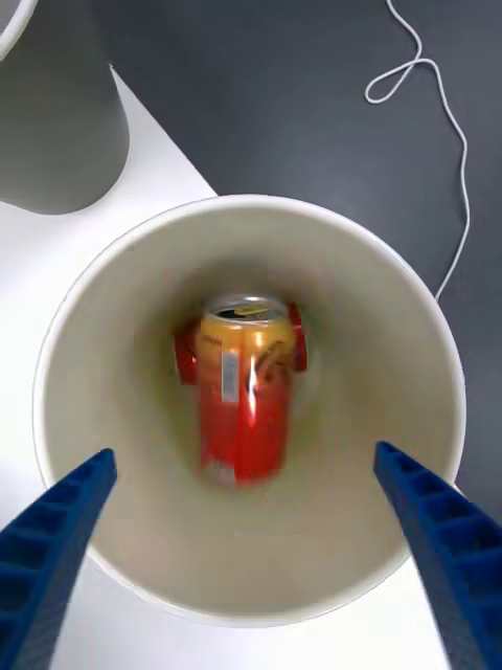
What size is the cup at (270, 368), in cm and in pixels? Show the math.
Physical span: about 19.7 cm
Opposite edges: (136, 592), (357, 225)
Span in pixels = sqrt((357 - 136)^2 + (592 - 225)^2) = 428 px
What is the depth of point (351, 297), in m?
0.256
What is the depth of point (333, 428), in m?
0.333
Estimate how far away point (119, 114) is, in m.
0.353
